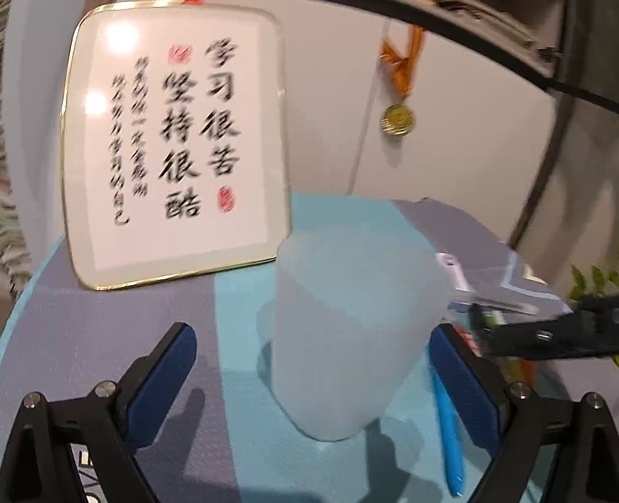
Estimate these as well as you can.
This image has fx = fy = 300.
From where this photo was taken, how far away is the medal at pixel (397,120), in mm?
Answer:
519
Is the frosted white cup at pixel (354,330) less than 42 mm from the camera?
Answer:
No
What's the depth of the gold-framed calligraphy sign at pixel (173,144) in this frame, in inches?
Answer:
8.2
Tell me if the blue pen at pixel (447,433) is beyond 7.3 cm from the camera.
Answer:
Yes
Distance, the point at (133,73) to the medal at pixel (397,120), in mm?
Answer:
473
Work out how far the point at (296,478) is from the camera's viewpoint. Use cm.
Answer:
12.1
